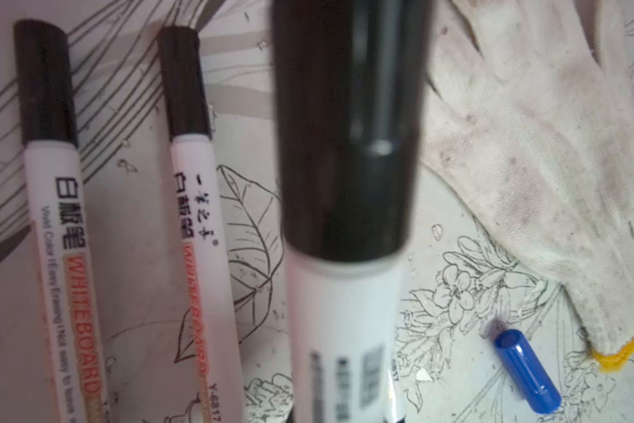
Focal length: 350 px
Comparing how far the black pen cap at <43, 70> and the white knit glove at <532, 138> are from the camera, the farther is the white knit glove.
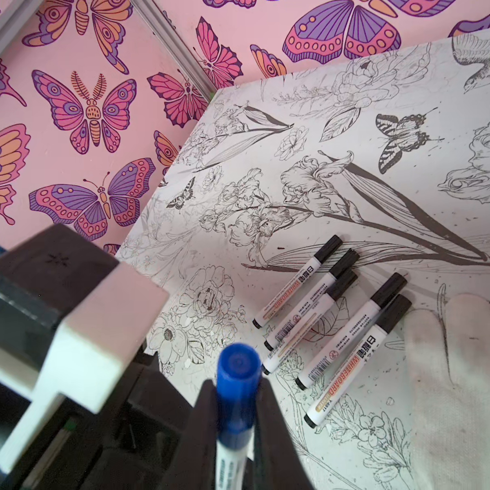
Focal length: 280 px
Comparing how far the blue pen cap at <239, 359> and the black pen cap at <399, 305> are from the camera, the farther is the black pen cap.
